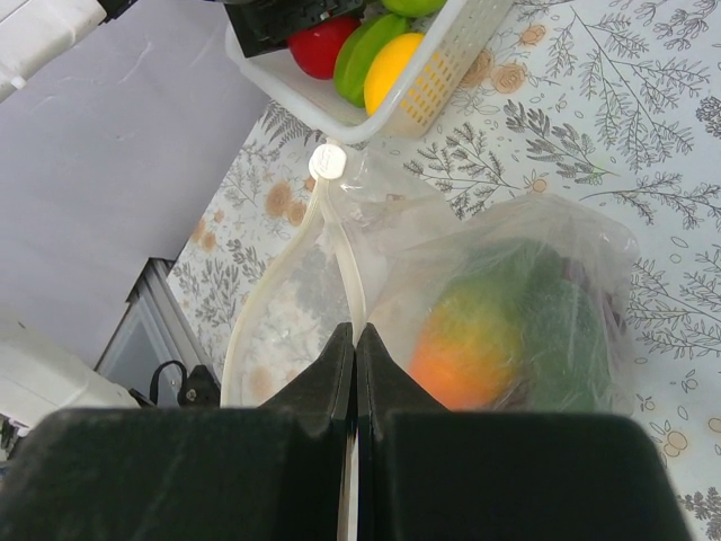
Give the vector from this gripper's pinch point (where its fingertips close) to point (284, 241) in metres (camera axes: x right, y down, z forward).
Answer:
(-0.090, -0.059, 0.380)

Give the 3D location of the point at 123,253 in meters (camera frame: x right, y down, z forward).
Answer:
(-0.356, -0.034, 0.660)

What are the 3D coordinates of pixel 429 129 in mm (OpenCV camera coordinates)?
(66, -141, 427)

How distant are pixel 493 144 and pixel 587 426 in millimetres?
386

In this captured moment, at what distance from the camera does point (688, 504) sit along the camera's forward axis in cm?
27.5

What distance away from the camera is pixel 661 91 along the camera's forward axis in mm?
314

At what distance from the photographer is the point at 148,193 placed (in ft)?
2.022

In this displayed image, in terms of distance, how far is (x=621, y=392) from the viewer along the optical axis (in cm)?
30.0

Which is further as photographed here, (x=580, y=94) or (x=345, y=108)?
(x=345, y=108)

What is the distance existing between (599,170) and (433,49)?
15.4cm

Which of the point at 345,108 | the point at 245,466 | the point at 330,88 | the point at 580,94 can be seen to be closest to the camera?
the point at 245,466

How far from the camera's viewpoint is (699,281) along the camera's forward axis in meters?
0.287

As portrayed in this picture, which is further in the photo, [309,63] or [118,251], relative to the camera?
[118,251]

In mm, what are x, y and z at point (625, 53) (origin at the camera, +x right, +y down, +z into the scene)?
(201, -168, 331)

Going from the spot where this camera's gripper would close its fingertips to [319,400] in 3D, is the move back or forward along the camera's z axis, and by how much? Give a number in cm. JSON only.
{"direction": "back", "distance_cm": 6.6}

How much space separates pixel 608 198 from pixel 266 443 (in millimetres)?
356

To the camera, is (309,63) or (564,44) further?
(309,63)

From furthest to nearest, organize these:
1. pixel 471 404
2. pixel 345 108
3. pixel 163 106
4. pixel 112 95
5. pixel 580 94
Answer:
1. pixel 163 106
2. pixel 112 95
3. pixel 345 108
4. pixel 580 94
5. pixel 471 404

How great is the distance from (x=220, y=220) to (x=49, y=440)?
0.609 m

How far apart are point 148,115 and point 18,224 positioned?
0.698ft

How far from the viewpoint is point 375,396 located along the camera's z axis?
86 millimetres

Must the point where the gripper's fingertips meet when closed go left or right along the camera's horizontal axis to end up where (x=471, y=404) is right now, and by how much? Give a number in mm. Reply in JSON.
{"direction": "right", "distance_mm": 65}

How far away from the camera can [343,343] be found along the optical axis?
0.122 m

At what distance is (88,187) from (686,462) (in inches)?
26.34

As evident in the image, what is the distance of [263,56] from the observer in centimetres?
47.0

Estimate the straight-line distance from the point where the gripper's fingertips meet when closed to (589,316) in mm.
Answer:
209

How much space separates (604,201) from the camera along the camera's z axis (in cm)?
32.7
